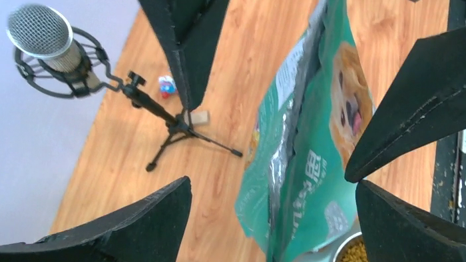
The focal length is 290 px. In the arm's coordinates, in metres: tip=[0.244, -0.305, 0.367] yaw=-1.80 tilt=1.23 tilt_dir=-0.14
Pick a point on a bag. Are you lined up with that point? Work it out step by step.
Bag: pixel (315, 199)
Where the gripper would land if lowered straight down: (273, 183)
Offset right in the picture ≈ 0.012 m
Offset up in the picture ≈ 0.003 m
Picture right, in the arm's axes = (cos(yaw), sin(yaw)) = (cos(-1.80), sin(-1.80)) = (-0.227, -0.974)
Picture up, in the arm's axes = (-sin(yaw), cos(yaw)) = (0.974, -0.227)
Move = offset right × picture right + offset up × picture up = 0.012 × (-0.227, -0.974) + 0.003 × (0.974, -0.227) = (0.000, -0.012) m
Goal = tip + move = (0.244, -0.305) + (0.000, -0.012) = (0.244, -0.317) m
Distance to move = √(0.000² + (-0.012)²) = 0.012 m
Lined up (within 0.02 m)? 0.012 < 0.02, so yes
